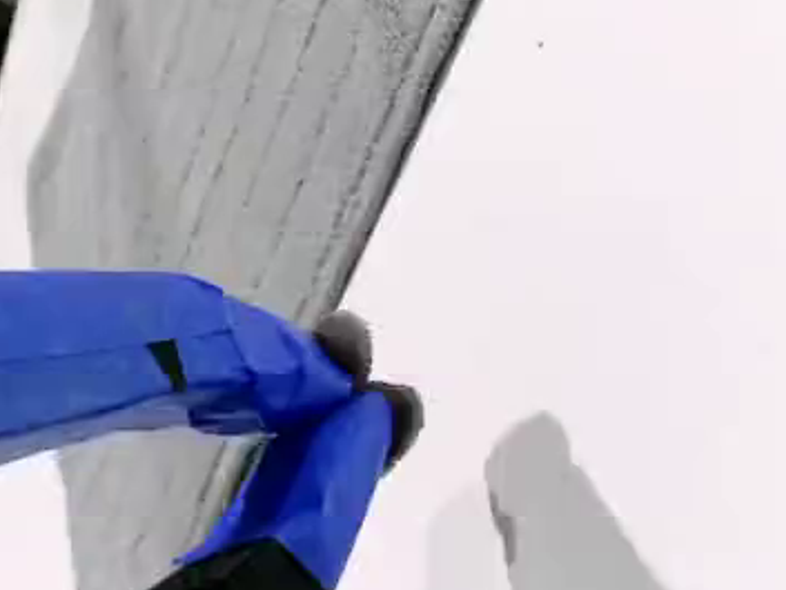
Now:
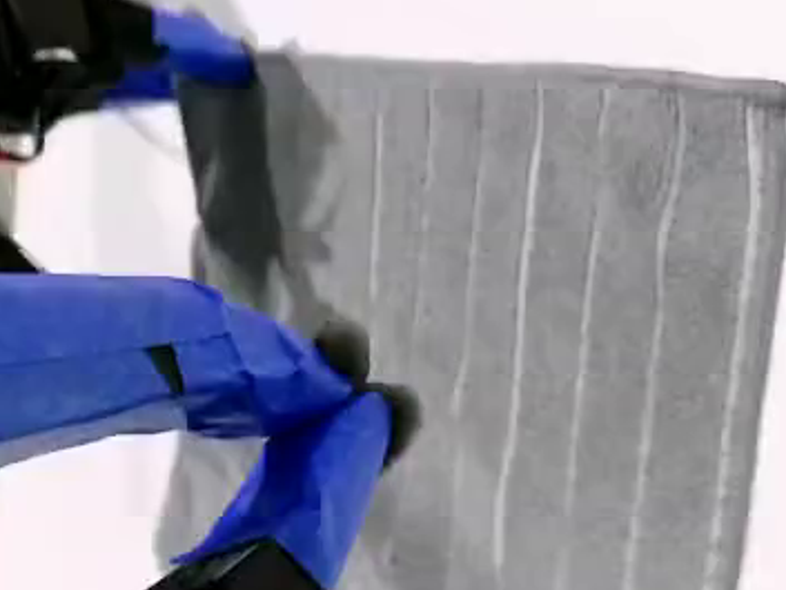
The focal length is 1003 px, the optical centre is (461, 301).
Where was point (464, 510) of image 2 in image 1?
[188, 195]
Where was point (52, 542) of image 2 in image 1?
[1, 179]
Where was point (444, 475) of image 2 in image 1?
[188, 156]
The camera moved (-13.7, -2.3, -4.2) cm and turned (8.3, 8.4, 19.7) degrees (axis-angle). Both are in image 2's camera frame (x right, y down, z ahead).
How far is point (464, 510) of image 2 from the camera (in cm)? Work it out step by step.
Match in image 1: (188, 195)
Lens distortion: small
With the camera's turn undone = (188, 195) rotated by (-8.3, -8.4, -19.7) degrees = (28, 466)
Parallax in x = 28 - 464 = -436 px
Pixels from centre = 28 - 461 = -433 px
Depth = (focal length × move right - pixels from centre × move ahead) / parallax = (1003 × (-13.7) - (-433) × (-4.2)) / (-436) = (-13741.1 - 1818.6) / (-436) = -15559.7 / (-436) = 35.7 cm
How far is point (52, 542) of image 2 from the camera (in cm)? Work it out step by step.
Match in image 1: (1, 179)
Lens distortion: small
With the camera's turn undone = (1, 179) rotated by (-8.3, -8.4, -19.7) degrees = (-182, 521)
Parallax in x = -182 - 52 = -234 px
Pixels from centre = -182 - 461 = -643 px
Depth = (focal length × move right - pixels from centre × move ahead) / parallax = (1003 × (-13.7) - (-643) × (-4.2)) / (-234) = (-13741.1 - 2700.6) / (-234) = -16441.7 / (-234) = 70.3 cm
